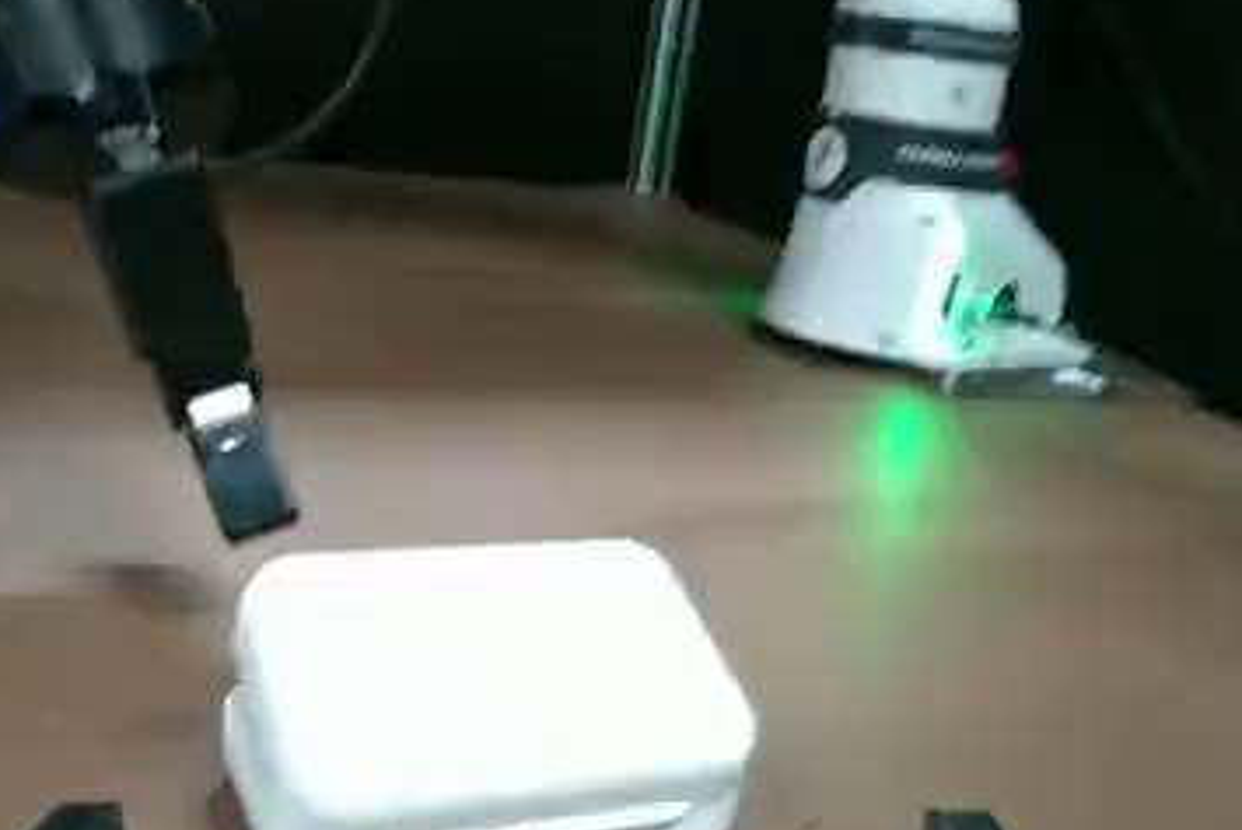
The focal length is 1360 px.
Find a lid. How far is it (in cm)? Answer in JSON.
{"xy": [432, 684], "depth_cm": 28.7}
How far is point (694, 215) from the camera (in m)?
1.410
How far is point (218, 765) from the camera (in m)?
0.322
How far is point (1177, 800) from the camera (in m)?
0.368
